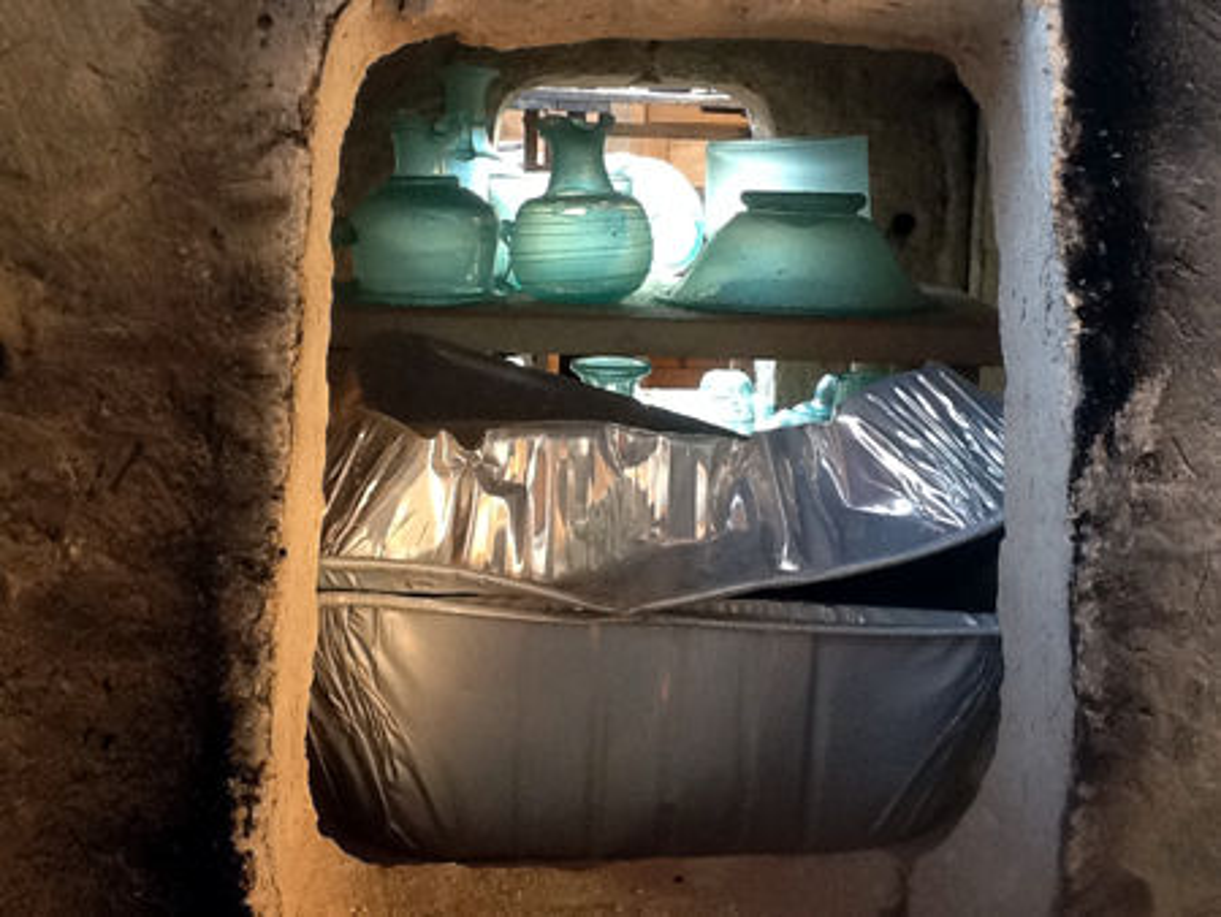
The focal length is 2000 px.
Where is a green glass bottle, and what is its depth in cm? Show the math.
Pixel: (421, 229)
Opposite edges: (413, 115), (424, 302)
Size in the image = √((424 − 413)² + (302 − 115)²) = 187 px
Actual size ≈ 15.4 cm
Depth = focal length × actual size / size in the image = 2000 × 15.4 / 187 = 164.7 cm
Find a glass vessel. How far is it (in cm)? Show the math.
Pixel: (799, 261)
Opposite edges: (695, 261), (896, 261)
Size in the image = 896 − 695 = 201 px
Actual size ≈ 16.5 cm
Depth = focal length × actual size / size in the image = 2000 × 16.5 / 201 = 164.2 cm
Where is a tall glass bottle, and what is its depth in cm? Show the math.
Pixel: (582, 223)
Opposite edges: (573, 118), (584, 302)
Size in the image = √((584 − 573)² + (302 − 118)²) = 184 px
Actual size ≈ 15.4 cm
Depth = focal length × actual size / size in the image = 2000 × 15.4 / 184 = 167.4 cm
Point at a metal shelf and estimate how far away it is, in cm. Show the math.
Pixel: (693, 332)
Opposite edges: (335, 321), (997, 337)
Size in the image = √((997 − 335)² + (337 − 321)²) = 662 px
Actual size ≈ 53.6 cm
Depth = focal length × actual size / size in the image = 2000 × 53.6 / 662 = 161.9 cm
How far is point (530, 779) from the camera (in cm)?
121.6
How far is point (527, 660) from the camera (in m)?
1.206
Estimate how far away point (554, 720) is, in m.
1.210
